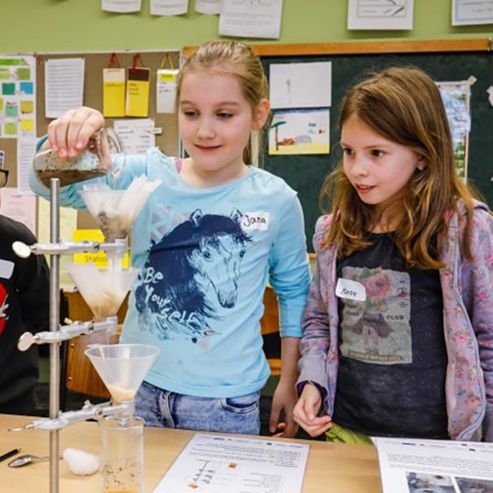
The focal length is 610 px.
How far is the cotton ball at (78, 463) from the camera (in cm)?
111.5
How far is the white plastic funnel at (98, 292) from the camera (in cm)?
92.7
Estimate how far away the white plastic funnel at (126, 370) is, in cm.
92.1
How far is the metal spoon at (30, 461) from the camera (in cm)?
115.2
